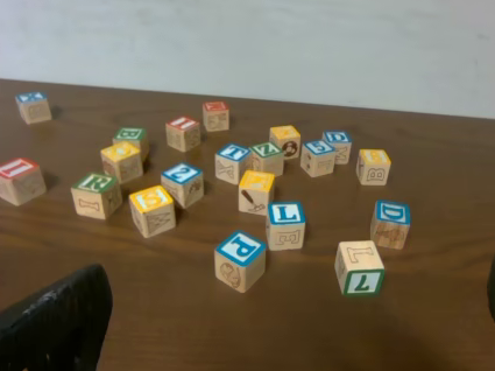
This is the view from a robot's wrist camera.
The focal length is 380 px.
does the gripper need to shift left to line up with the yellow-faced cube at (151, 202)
Yes
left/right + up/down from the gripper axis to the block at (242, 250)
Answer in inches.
left by 1.6 and down by 4.3
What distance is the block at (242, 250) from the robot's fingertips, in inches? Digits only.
7.8
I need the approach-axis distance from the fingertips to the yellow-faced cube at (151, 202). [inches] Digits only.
8.4
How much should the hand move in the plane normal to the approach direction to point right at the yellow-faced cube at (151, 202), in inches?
left by 5.0 and down by 3.9
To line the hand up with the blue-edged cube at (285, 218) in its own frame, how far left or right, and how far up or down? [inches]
left by 0.4 and down by 4.2
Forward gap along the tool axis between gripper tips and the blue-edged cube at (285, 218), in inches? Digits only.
7.9
